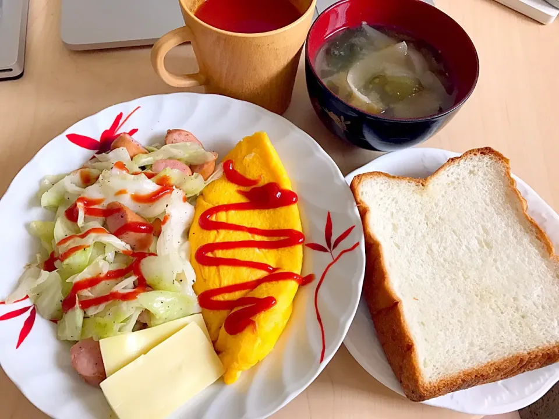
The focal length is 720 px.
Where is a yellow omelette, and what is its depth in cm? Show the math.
Location: (216, 277)
Edge pixels: (236, 380), (251, 135)
Size in the image = √((251 - 236)² + (380 - 135)²) = 245 px
True size ≈ 17.4 cm
Distance from the camera = focal length × true size / size in the image = 720 × 17.4 / 245 = 51.1 cm
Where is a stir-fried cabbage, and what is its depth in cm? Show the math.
Location: (112, 249)
Edge pixels: (58, 337), (182, 143)
Size in the image = √((182 - 58)² + (337 - 143)²) = 230 px
True size ≈ 16.0 cm
Distance from the camera = focal length × true size / size in the image = 720 × 16.0 / 230 = 50.1 cm
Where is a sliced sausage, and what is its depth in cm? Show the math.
Location: (122, 230)
Edge pixels: (106, 206), (149, 246)
Size in the image = √((149 - 106)² + (246 - 206)²) = 59 px
True size ≈ 4.1 cm
Distance from the camera = focal length × true size / size in the image = 720 × 4.1 / 59 = 50.0 cm
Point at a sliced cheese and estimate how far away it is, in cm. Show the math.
Location: (141, 342)
Edge pixels: (102, 357), (201, 316)
Size in the image = √((201 - 102)² + (357 - 316)²) = 107 px
True size ≈ 7.1 cm
Distance from the camera = focal length × true size / size in the image = 720 × 7.1 / 107 = 47.8 cm
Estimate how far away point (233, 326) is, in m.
0.482
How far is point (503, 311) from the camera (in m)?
0.530
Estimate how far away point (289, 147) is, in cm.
54.7
